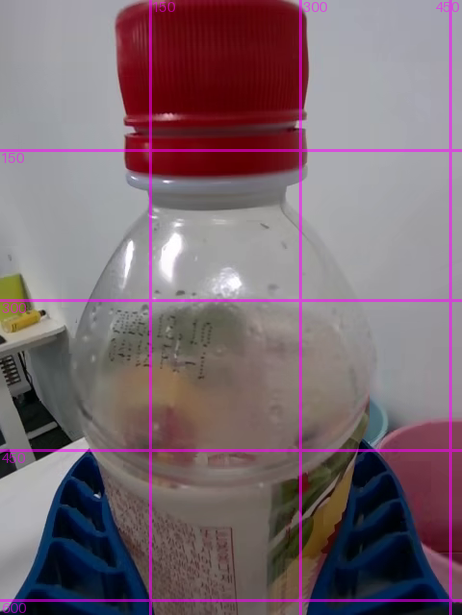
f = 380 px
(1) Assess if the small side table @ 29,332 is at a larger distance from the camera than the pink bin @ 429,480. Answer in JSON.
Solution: {"answer": true}
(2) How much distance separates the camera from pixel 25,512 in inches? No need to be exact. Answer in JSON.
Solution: {"answer_in": 26}
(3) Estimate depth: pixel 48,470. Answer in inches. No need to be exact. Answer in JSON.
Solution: {"answer_in": 30}
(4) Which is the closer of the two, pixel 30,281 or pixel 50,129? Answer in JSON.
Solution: {"answer": "pixel 50,129"}
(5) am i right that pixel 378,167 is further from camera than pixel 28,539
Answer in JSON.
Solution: {"answer": false}
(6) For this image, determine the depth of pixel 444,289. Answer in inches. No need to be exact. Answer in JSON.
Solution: {"answer_in": 14}
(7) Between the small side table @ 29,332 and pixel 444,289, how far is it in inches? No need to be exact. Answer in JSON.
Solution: {"answer_in": 62}
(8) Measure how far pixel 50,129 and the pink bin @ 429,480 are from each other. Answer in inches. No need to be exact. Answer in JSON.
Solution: {"answer_in": 46}
